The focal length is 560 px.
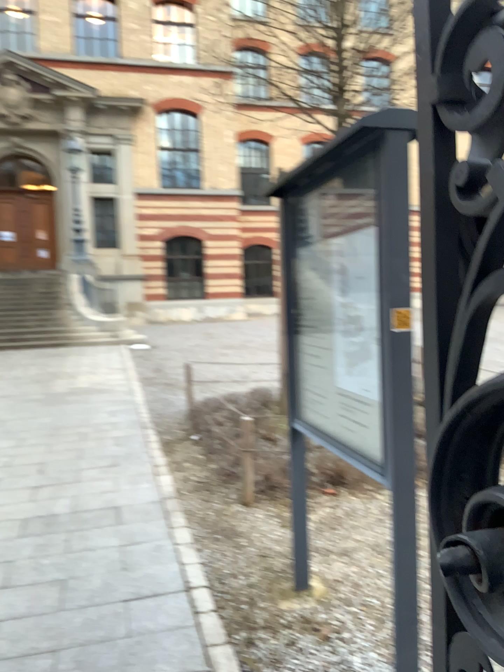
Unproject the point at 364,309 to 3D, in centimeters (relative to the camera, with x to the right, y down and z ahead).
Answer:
(40, -7, 198)

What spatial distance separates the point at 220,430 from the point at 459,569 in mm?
4532

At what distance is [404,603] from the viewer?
1.75 m

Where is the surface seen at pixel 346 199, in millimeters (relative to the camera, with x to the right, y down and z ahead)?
(359, -485, 2115)

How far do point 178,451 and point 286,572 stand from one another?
2146 millimetres

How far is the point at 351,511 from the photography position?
3.63m

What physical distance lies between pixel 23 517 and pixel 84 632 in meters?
1.44

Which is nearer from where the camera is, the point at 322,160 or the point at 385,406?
the point at 385,406

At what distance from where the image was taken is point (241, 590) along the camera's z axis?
2.77 meters

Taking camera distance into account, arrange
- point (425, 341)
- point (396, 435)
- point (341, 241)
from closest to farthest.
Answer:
1. point (425, 341)
2. point (396, 435)
3. point (341, 241)

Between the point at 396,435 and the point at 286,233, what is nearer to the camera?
the point at 396,435

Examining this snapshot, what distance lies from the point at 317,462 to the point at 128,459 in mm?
1563

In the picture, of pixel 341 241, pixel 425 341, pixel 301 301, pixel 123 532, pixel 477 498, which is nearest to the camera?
pixel 477 498

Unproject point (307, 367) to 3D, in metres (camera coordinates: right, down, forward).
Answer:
(0.26, 0.18, 2.56)

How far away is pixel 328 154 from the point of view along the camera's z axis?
7.13 feet

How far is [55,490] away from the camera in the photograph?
409 cm

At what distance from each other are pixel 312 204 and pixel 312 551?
1.93 m

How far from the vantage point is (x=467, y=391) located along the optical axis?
0.45 metres

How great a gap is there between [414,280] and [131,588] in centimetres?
218

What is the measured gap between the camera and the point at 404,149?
167 cm

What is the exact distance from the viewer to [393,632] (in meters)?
1.79

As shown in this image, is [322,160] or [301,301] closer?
[322,160]

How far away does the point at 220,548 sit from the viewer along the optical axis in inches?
126
